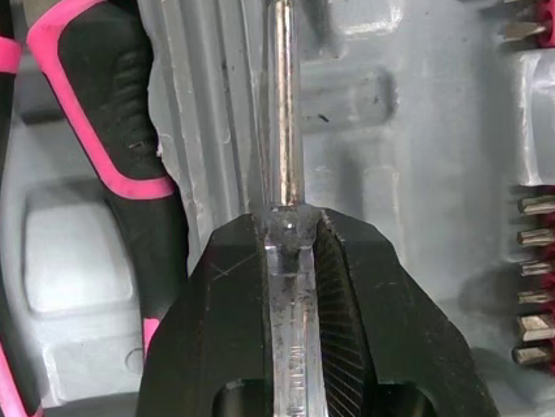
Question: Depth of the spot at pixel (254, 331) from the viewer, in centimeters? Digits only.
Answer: 6.5

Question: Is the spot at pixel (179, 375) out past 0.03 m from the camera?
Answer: Yep.

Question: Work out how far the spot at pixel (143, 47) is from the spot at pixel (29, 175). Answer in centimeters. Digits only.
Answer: 3.9

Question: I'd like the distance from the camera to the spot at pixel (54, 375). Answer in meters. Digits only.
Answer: 0.125

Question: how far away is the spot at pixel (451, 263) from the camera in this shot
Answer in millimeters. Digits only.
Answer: 131

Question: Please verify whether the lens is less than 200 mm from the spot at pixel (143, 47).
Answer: Yep.

